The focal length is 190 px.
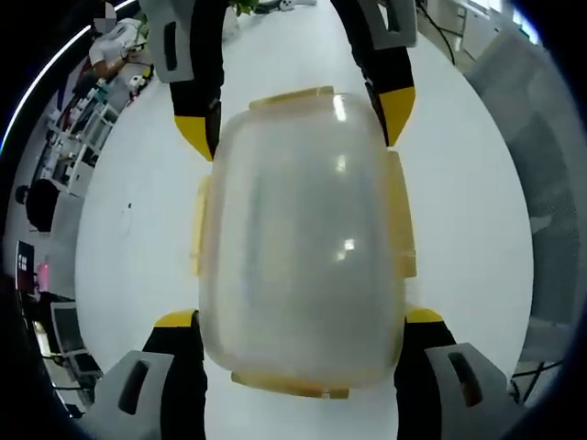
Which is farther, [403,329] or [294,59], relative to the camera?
[294,59]

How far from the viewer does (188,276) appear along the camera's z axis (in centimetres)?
18.1

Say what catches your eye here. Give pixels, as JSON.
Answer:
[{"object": "clear food container", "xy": [303, 238]}]

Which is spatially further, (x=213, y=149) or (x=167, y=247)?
(x=167, y=247)

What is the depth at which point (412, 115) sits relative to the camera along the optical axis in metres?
0.166

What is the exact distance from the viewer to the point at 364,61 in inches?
2.55

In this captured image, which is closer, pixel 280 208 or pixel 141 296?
pixel 280 208

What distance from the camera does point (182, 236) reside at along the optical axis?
7.73 inches

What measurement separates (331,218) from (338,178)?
0.098ft

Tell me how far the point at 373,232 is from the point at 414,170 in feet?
0.277

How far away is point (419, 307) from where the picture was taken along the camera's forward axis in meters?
0.124

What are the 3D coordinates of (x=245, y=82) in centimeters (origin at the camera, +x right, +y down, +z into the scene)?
(-8.6, -22.2, 24.9)

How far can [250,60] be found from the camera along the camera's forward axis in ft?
0.895

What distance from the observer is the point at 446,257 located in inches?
5.01

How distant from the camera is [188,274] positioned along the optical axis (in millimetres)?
182

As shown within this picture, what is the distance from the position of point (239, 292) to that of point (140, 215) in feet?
0.767

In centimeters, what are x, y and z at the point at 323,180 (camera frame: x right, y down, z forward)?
(1.8, -2.9, 13.8)

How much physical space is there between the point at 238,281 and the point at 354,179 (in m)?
0.114
